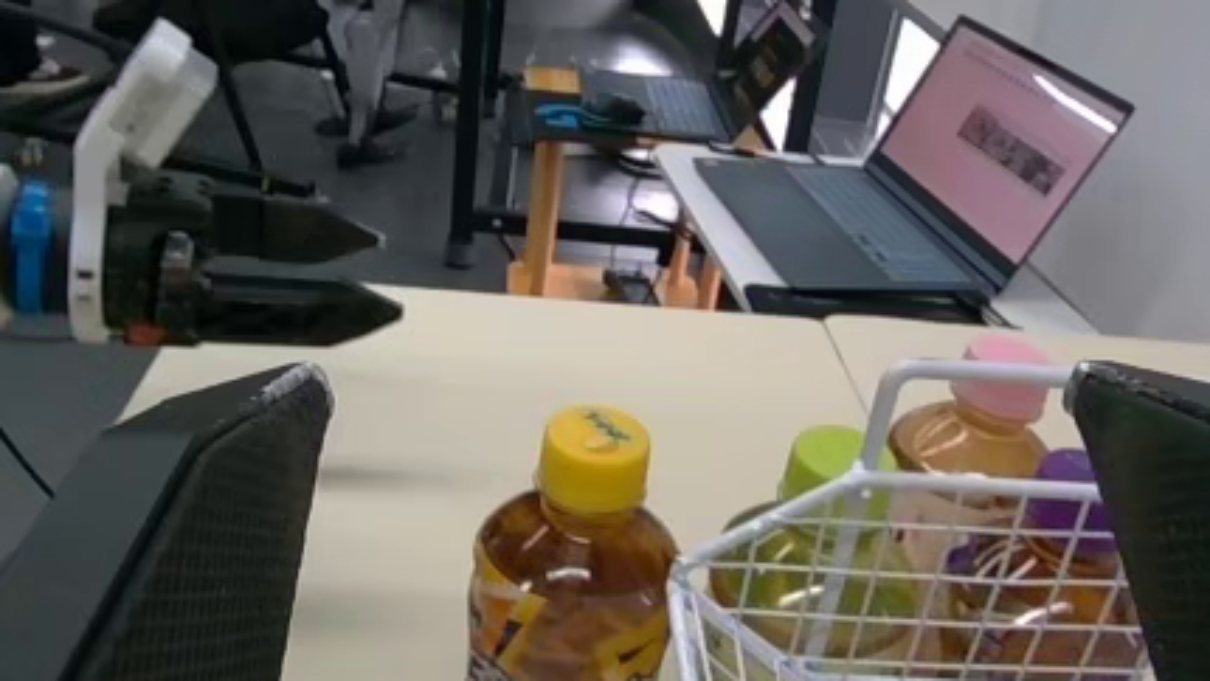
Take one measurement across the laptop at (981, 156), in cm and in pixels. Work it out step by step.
Actual size ≈ 36.1 cm
Edge pixels: (774, 268), (1103, 91)
Apparent size = sqrt((1103 - 774)^2 + (268 - 91)^2) = 374 px
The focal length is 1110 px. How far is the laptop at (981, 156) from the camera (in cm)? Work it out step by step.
Distance = focal length * actual size / apparent size = 1110 * 36.1 / 374 = 107.1 cm
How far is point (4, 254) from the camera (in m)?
0.382
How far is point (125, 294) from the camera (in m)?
0.386
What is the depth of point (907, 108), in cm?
126.1
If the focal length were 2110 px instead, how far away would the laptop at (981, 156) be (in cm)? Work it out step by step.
Distance = focal length * actual size / apparent size = 2110 * 36.1 / 374 = 203.7 cm
